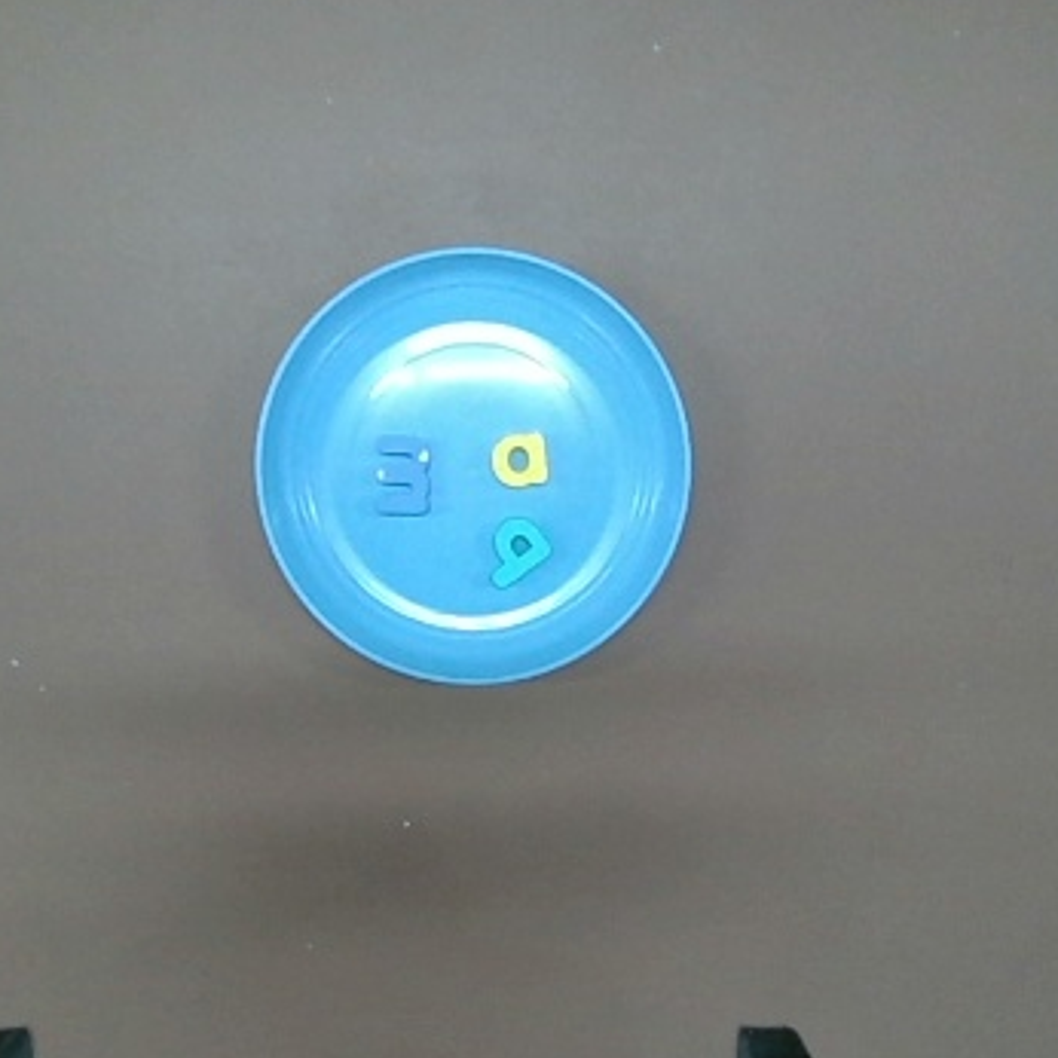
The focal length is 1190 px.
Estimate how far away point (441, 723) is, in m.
0.58
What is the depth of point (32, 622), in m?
0.57
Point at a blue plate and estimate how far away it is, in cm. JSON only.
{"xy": [337, 548], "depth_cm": 55.9}
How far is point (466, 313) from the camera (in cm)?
54.4
